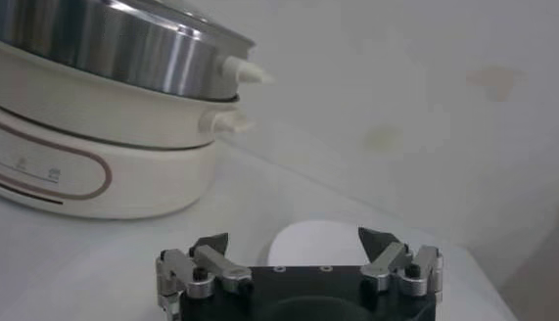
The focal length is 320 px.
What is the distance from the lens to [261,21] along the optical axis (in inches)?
26.19

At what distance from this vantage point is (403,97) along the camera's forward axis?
2.075 feet

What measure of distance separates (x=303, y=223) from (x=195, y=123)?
0.656 ft

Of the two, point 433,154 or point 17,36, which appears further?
point 433,154

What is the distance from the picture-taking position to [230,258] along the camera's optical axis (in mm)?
358

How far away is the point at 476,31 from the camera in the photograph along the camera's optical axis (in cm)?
58.0

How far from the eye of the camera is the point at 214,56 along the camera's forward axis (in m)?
0.32

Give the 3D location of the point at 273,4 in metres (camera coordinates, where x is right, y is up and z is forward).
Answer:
(-0.012, 0.316, 0.652)

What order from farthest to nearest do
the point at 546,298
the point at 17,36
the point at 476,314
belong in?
1. the point at 546,298
2. the point at 476,314
3. the point at 17,36

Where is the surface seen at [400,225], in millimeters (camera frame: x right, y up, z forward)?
(249, -134, 659)

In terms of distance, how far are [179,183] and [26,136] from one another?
147mm

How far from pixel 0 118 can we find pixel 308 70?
0.51 meters

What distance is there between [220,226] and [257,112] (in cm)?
35.0

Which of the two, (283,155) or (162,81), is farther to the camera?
(283,155)

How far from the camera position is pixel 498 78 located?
588 millimetres

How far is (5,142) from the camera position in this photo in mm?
281

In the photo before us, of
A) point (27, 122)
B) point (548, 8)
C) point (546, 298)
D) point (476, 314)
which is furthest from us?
point (546, 298)

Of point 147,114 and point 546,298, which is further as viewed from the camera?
point 546,298

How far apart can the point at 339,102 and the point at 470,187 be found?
0.31 m

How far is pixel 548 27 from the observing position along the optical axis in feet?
1.82

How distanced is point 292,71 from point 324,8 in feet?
0.45

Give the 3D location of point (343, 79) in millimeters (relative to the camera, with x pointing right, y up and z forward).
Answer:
(128, 163, 651)

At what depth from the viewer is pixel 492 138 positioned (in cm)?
61.3
